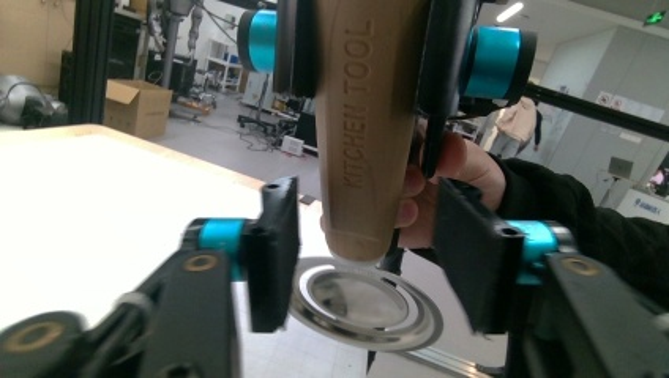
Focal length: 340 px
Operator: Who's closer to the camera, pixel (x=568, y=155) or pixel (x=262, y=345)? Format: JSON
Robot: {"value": "pixel (x=262, y=345)"}
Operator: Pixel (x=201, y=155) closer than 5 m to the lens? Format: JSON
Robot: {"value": true}
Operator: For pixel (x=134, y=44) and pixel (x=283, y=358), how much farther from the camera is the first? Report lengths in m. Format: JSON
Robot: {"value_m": 2.83}
